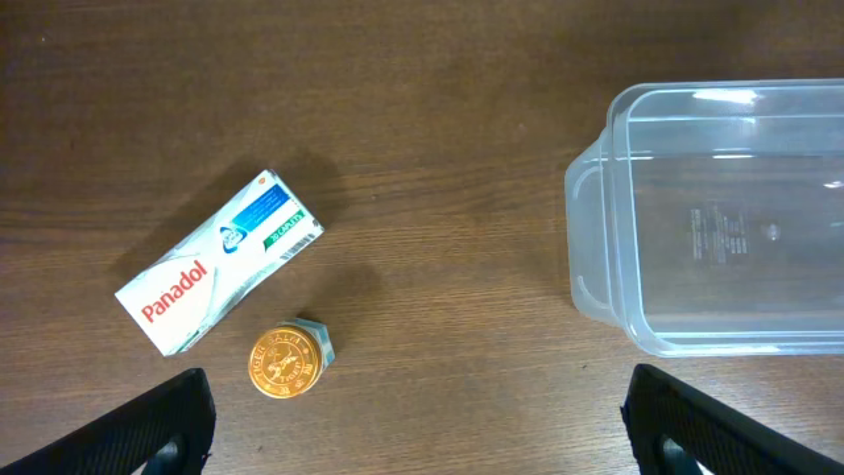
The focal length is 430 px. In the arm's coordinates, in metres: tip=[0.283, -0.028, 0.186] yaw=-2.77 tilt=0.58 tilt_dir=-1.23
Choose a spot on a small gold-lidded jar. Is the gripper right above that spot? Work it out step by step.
Small gold-lidded jar: pixel (292, 356)
Where the gripper would land: (415, 325)
Error right in the picture: about -0.068 m
Error up in the picture: about -0.014 m
Picture right, in the arm's axes = (cos(yaw), sin(yaw)) = (cos(-2.77), sin(-2.77)) = (-0.932, -0.363)
Picture up, in the arm's axes = (-sin(yaw), cos(yaw)) = (0.363, -0.932)
Move = error right * picture right + error up * picture up = -0.068 * (-0.932, -0.363) + (-0.014) * (0.363, -0.932) = (0.058, 0.038) m
New position = tip + move = (0.283, -0.028) + (0.058, 0.038) = (0.341, 0.010) m
Length of the move = sqrt(0.058^2 + 0.038^2) = 0.069 m
Lined up (within 0.02 m)? 0.069 >= 0.02, so no
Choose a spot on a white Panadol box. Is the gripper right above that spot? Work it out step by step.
White Panadol box: pixel (177, 298)
Where the gripper would land: (415, 325)
Error right in the picture: about -0.143 m
Error up in the picture: about 0.016 m
Picture right, in the arm's axes = (cos(yaw), sin(yaw)) = (cos(-2.77), sin(-2.77)) = (-0.932, -0.363)
Picture up, in the arm's axes = (-sin(yaw), cos(yaw)) = (0.363, -0.932)
Move = error right * picture right + error up * picture up = -0.143 * (-0.932, -0.363) + 0.016 * (0.363, -0.932) = (0.139, 0.037) m
New position = tip + move = (0.283, -0.028) + (0.139, 0.037) = (0.422, 0.009) m
Length of the move = sqrt(0.139^2 + 0.037^2) = 0.144 m
Lined up (within 0.02 m)? 0.144 >= 0.02, so no
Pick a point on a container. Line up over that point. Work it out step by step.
Container: pixel (704, 184)
Where the gripper would land: (415, 325)
Error right in the picture: about 0.208 m
Error up in the picture: about 0.102 m
Picture right, in the arm's axes = (cos(yaw), sin(yaw)) = (cos(-2.77), sin(-2.77)) = (-0.932, -0.363)
Picture up, in the arm's axes = (-sin(yaw), cos(yaw)) = (0.363, -0.932)
Move = error right * picture right + error up * picture up = 0.208 * (-0.932, -0.363) + 0.102 * (0.363, -0.932) = (-0.157, -0.171) m
New position = tip + move = (0.283, -0.028) + (-0.157, -0.171) = (0.126, -0.199) m
Length of the move = sqrt((-0.157)^2 + (-0.171)^2) = 0.232 m
Already lined up (within 0.02 m)? 0.232 >= 0.02, so no
